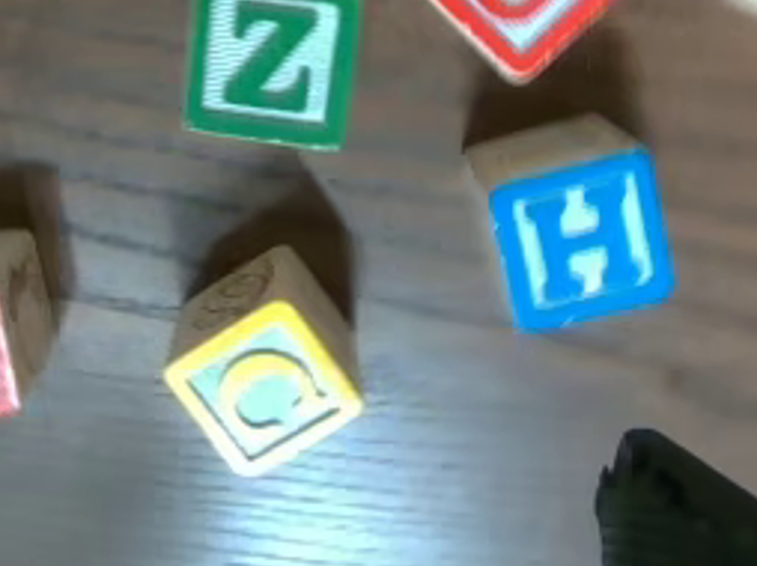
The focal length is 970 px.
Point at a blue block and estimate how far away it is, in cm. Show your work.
Position in the image: (579, 215)
Endpoints: (506, 262), (662, 223)
Size in the image = √((662 − 506)² + (262 − 223)²) = 161 px
Real size ≈ 2.9 cm
Depth = focal length × real size ÷ size in the image = 970 × 2.9 ÷ 161 = 17.5 cm
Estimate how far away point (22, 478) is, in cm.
23.2
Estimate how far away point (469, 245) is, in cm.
21.3
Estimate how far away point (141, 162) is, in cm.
21.1
